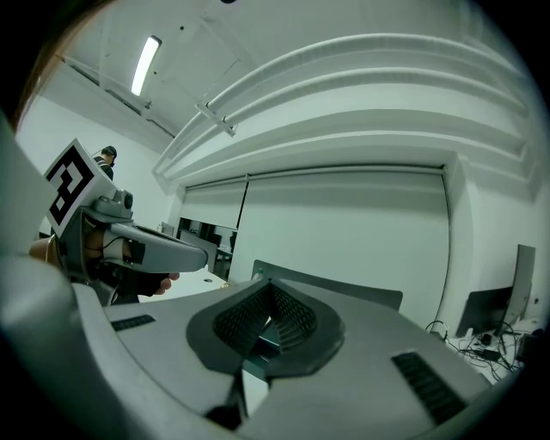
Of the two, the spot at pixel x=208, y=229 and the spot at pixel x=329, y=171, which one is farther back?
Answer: The more distant is the spot at pixel x=208, y=229.
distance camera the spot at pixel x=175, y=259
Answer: It's about 10.7 cm away.
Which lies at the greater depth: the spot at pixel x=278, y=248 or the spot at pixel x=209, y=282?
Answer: That's the spot at pixel x=278, y=248.
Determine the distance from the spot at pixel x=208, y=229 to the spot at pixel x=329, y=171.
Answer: About 177.4 cm apart.
